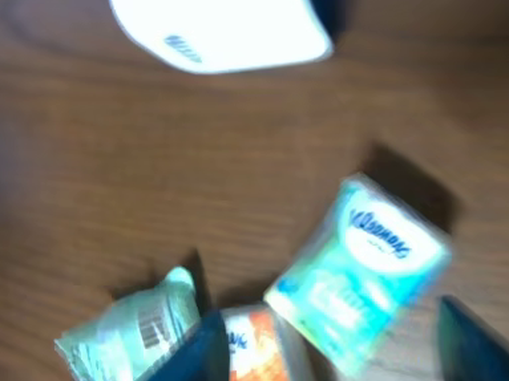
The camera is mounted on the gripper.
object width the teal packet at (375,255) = 0.048 metres
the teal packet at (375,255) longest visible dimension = 0.073 metres
